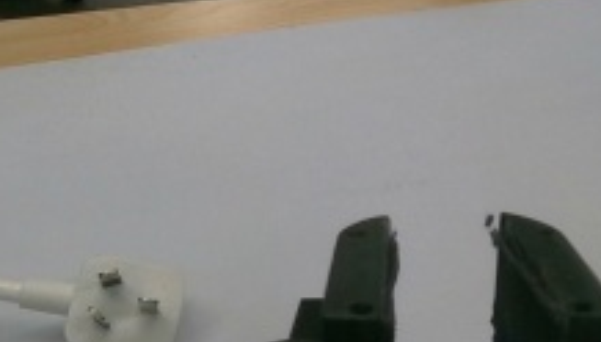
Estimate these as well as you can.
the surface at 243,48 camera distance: 16.3 inches
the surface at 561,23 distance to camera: 19.7 inches
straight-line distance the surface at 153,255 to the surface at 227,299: 1.6 inches
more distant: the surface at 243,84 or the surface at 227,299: the surface at 243,84
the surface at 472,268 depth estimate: 10.8 inches
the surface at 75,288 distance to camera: 8.5 inches
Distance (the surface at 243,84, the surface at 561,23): 11.5 inches
